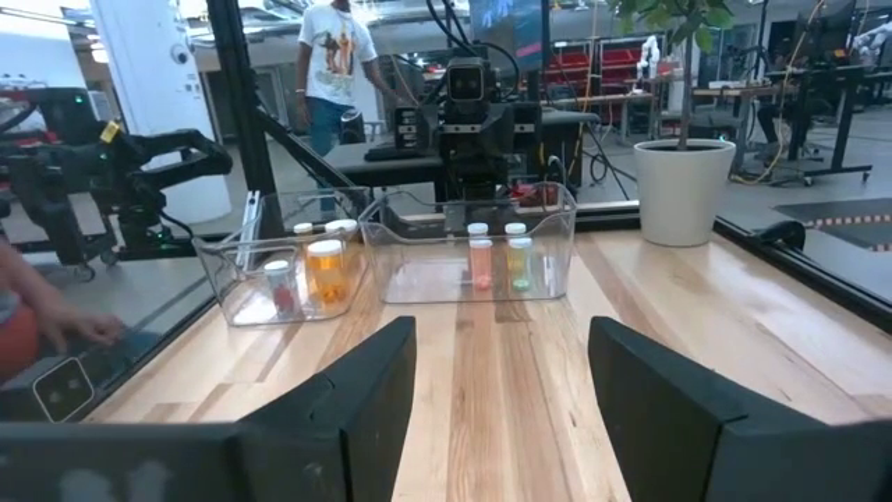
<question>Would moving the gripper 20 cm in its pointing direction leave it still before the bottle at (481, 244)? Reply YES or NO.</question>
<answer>YES</answer>
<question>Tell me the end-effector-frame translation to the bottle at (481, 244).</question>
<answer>right 2.6 cm; down 12.4 cm; forward 40.8 cm</answer>
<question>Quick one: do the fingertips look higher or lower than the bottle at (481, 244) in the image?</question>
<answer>lower</answer>
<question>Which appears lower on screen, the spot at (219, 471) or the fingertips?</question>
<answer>the spot at (219, 471)</answer>
